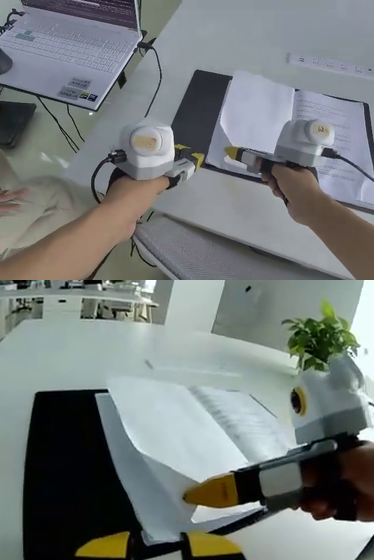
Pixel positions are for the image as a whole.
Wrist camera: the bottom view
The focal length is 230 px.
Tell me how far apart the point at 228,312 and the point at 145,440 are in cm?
366.9

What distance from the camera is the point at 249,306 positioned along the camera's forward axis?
10.142 feet

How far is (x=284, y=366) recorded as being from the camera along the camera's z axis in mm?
1096

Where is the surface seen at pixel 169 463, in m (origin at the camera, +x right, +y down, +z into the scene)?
(-0.023, 0.056, 0.291)

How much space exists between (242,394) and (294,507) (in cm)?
39.4

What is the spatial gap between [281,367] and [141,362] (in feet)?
2.459

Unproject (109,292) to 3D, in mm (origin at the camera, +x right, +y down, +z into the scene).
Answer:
(-944, -1660, 2543)

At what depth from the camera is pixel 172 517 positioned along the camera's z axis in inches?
9.01

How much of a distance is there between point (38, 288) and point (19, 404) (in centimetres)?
326.2

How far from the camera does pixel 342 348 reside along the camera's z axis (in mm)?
768

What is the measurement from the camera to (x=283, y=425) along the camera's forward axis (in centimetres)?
47.9

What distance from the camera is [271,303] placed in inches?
109.31

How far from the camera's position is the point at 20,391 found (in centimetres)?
34.1

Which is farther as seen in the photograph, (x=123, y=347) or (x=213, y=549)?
(x=123, y=347)

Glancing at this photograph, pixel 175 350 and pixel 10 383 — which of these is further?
pixel 175 350

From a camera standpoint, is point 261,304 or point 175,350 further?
point 261,304

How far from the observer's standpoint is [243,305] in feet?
10.396
